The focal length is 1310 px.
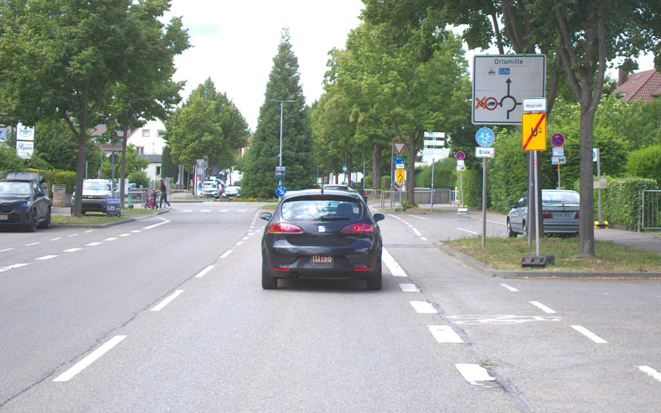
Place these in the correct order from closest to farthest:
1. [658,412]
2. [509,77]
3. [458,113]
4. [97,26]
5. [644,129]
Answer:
1. [658,412]
2. [509,77]
3. [97,26]
4. [644,129]
5. [458,113]

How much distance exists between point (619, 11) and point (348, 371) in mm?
14113

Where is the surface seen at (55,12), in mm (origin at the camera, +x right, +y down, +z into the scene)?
(-10259, -7219, 48950)

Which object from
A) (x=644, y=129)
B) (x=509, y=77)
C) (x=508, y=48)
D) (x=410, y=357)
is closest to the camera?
(x=410, y=357)

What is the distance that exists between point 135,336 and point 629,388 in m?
5.22

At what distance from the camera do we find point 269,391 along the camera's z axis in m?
9.63

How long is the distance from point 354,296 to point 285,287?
977 millimetres

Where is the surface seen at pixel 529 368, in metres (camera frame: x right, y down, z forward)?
(1.66, 1.35, 10.94)

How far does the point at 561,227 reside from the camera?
32.3 meters

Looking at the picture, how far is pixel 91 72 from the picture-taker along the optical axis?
47087mm

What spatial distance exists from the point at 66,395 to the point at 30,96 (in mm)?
39573

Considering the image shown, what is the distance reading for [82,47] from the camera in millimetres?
47575

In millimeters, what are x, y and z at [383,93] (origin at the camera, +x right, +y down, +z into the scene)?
(2582, -5517, 64012)

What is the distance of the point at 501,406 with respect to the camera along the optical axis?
29.3 feet

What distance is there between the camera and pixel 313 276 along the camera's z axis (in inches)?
698

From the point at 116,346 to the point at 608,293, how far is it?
8.51 metres

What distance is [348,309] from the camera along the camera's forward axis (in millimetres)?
16090

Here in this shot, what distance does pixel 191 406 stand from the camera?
350 inches

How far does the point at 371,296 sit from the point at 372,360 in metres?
6.78

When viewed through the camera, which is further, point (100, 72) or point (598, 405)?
point (100, 72)

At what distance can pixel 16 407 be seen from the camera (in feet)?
28.9

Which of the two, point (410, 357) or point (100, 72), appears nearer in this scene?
point (410, 357)
